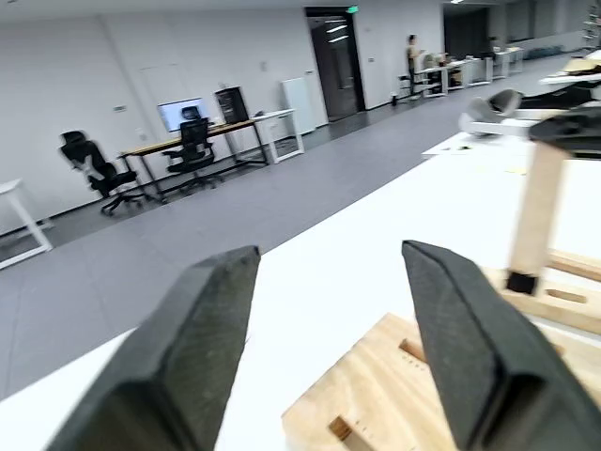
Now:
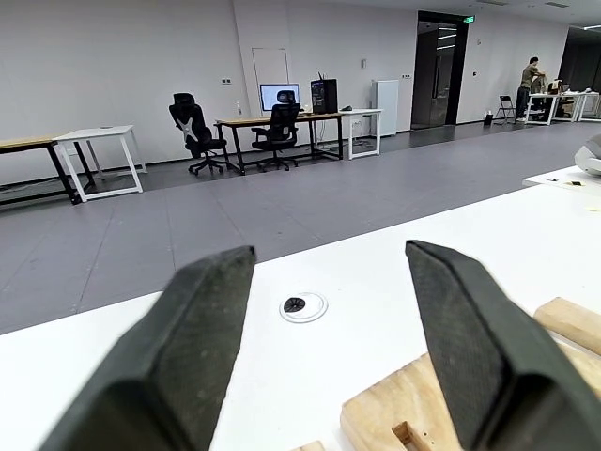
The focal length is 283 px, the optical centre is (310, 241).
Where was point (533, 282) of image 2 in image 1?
hidden
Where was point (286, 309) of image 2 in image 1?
hidden
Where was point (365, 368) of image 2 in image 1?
[303, 374]
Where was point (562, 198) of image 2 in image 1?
[456, 164]
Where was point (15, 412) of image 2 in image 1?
out of view
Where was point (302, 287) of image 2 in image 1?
hidden
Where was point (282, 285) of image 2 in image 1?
hidden
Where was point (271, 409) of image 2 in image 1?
out of view
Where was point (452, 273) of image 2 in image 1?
on the gripper
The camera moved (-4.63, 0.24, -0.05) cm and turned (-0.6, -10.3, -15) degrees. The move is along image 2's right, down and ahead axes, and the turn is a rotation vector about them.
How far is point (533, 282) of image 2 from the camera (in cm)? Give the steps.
Same point in image 1: hidden, so can't triangulate
Depth by eye ≈ 39.8 cm
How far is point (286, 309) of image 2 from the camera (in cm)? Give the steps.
Same point in image 1: hidden, so can't triangulate
Depth by eye ≈ 37.4 cm
